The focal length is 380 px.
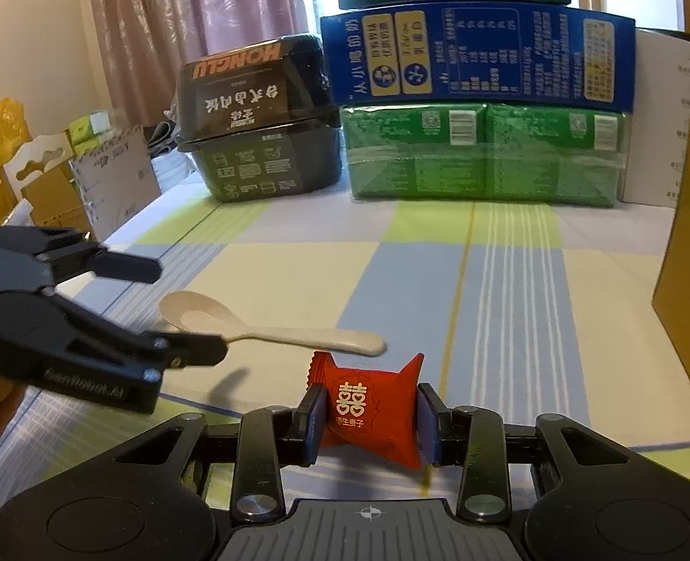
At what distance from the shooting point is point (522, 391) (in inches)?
6.86

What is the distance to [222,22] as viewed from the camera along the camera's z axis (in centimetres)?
117.4

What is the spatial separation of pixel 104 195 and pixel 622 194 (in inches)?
46.31

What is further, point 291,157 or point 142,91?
point 142,91

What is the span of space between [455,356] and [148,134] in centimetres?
143.6

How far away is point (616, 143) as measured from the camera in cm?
26.8

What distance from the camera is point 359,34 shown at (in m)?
0.293

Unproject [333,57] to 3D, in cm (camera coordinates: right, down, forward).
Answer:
(-1.3, -20.2, 31.2)

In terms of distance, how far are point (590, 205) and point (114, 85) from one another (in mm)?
1899

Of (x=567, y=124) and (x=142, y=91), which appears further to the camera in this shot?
(x=142, y=91)

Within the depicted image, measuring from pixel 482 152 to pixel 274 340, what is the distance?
234 mm

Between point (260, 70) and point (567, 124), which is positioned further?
point (260, 70)

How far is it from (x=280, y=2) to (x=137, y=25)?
702mm

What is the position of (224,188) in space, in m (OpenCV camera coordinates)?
(-0.139, -0.106, 0.427)

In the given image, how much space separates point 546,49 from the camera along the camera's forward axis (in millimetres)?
250

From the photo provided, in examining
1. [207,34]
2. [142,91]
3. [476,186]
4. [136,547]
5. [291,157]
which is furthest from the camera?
[142,91]

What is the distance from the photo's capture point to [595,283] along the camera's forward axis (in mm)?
227

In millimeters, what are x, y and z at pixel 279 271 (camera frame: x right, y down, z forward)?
(-51, -7, 302)

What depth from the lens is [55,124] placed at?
131.1 cm

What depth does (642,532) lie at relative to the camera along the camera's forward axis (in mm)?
37

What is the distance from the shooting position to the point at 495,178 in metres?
0.326

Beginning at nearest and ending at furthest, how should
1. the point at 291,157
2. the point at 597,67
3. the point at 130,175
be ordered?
the point at 597,67 → the point at 291,157 → the point at 130,175

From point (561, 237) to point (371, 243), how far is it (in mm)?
156
